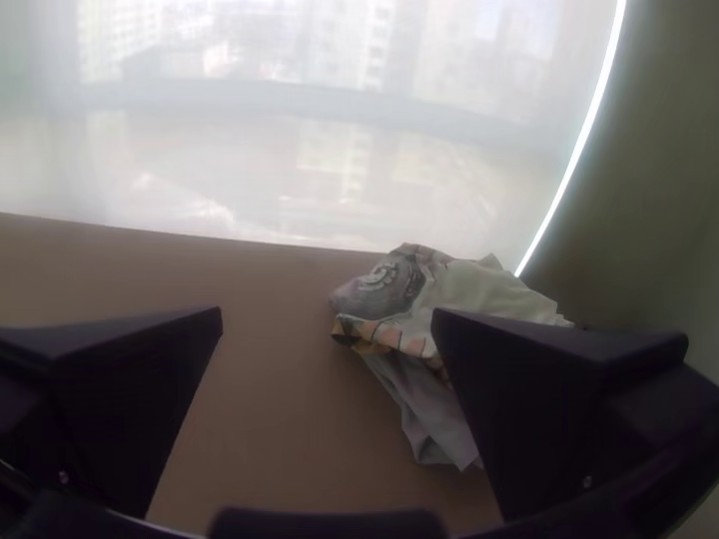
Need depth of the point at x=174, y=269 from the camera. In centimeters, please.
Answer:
It's 47.1 cm away.
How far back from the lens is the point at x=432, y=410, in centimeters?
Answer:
It's 34.0 cm away.
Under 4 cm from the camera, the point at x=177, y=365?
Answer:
nope
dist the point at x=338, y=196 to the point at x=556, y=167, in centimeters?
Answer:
53.5 cm or so.
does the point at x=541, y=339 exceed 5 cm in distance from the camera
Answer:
yep
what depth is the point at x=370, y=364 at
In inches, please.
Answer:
Somewhere near 16.2 in.
